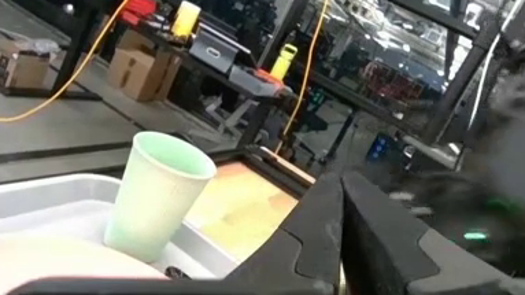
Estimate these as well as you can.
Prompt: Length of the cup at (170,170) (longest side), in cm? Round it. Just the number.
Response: 12

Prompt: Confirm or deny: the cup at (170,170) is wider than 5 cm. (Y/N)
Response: Y

